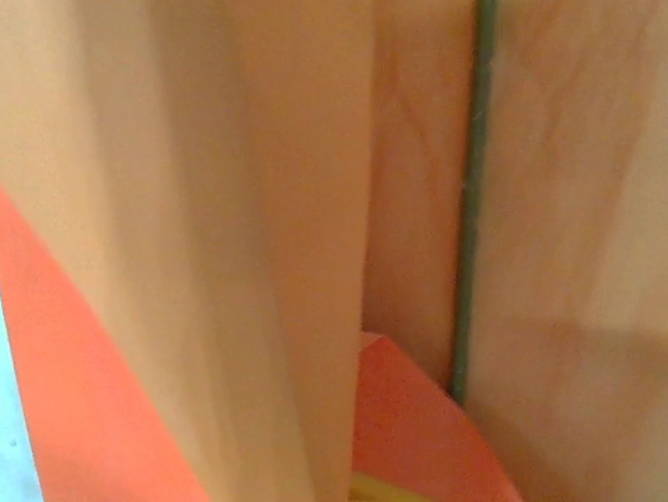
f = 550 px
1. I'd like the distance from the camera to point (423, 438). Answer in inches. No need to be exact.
5
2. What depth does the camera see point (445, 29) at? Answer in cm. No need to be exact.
13
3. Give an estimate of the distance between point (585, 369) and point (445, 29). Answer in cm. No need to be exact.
8
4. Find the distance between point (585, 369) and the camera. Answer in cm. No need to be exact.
12
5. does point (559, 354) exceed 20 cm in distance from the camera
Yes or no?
No
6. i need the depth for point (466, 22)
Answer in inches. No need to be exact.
5
